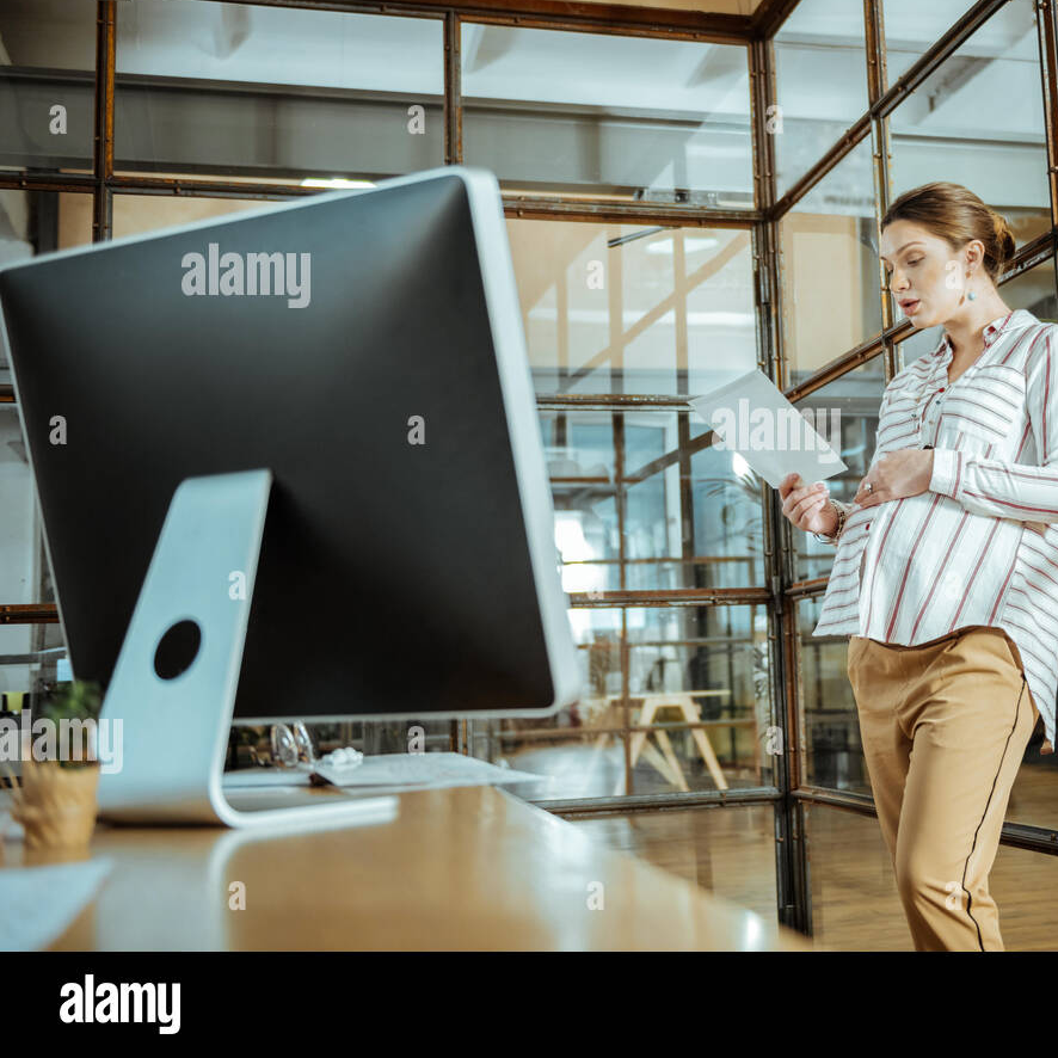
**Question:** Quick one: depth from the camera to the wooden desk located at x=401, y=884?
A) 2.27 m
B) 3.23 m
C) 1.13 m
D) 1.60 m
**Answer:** D) 1.60 m

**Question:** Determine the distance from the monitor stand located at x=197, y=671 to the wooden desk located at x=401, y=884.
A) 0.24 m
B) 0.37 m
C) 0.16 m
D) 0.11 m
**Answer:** B) 0.37 m

